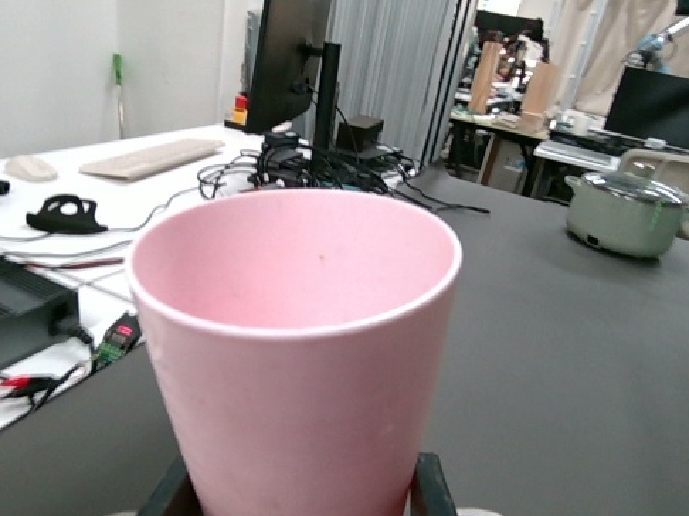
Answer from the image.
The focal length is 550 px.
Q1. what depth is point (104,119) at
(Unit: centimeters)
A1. around 269.8 centimeters

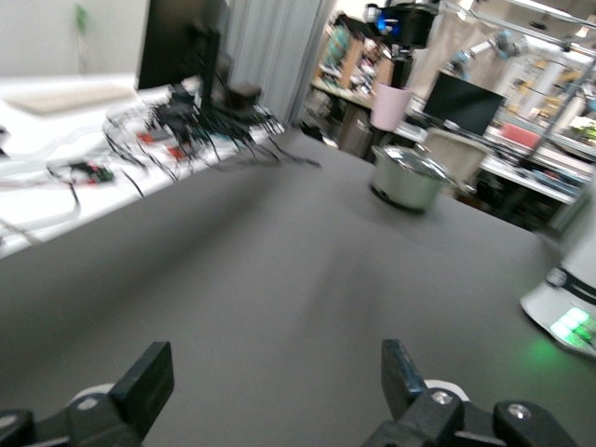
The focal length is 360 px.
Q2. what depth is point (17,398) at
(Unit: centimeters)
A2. around 39.8 centimeters

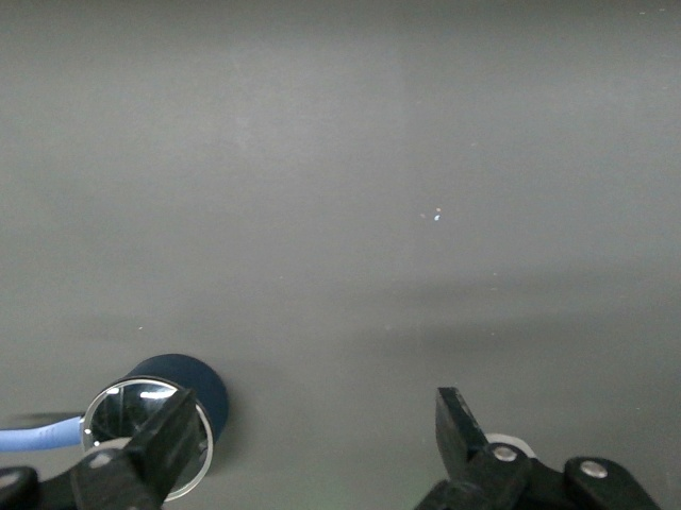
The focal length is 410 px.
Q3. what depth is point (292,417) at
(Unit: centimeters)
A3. around 61.2 centimeters

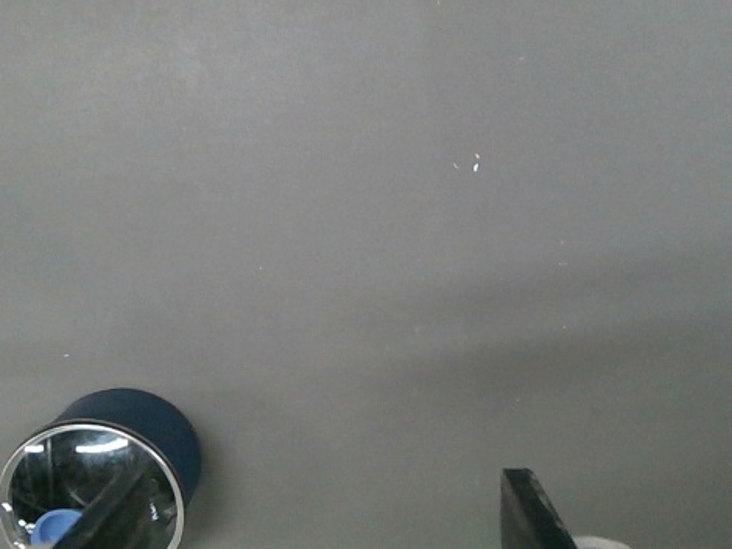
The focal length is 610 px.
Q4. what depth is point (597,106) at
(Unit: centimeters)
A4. around 55.3 centimeters

